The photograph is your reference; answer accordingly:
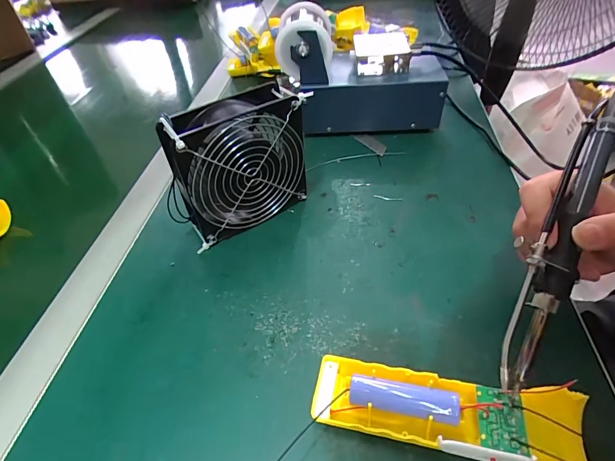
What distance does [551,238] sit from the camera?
21.6cm

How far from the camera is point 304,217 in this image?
38.1 centimetres

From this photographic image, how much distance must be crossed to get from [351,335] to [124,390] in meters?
0.175

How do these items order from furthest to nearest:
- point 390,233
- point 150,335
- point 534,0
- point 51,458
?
point 534,0, point 390,233, point 150,335, point 51,458

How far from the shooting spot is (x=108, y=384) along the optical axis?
0.275 metres

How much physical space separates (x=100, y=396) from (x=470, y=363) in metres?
0.274

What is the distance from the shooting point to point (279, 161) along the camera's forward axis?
34.1 centimetres

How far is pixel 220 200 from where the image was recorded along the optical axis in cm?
33.1

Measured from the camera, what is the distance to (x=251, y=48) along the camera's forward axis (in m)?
0.583

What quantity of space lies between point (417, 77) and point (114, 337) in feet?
1.368

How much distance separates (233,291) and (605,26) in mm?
685

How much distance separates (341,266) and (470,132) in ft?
0.865

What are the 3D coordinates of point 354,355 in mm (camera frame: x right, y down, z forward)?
(36, 95, 278)

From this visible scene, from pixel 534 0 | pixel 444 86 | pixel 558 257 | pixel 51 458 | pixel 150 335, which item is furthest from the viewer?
pixel 534 0

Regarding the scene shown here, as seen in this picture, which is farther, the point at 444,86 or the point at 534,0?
the point at 534,0

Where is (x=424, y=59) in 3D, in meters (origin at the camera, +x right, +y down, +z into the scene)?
(0.145, -0.211, 0.440)

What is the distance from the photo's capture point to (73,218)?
91.4 centimetres

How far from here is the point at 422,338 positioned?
0.924 feet

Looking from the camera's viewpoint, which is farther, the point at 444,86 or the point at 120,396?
the point at 444,86

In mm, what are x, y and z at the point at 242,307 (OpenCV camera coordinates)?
(-55, 66, 310)

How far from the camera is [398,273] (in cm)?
32.6
